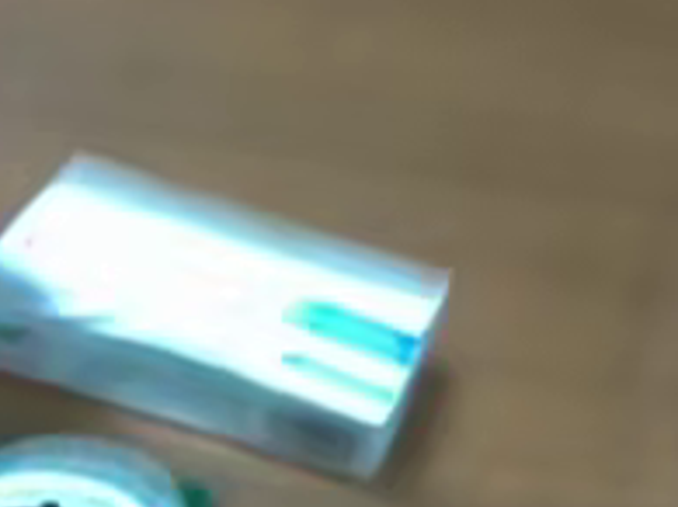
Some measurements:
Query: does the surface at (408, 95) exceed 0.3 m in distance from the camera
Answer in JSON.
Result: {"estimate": true}
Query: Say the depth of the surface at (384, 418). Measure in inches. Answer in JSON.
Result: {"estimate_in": 12}
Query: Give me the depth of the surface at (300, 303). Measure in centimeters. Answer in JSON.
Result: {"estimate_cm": 33}
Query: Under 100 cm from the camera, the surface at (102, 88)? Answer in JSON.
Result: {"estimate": true}
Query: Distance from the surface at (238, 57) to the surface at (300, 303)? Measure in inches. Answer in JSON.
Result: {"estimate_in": 7}
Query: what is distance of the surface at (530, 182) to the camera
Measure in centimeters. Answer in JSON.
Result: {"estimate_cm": 43}
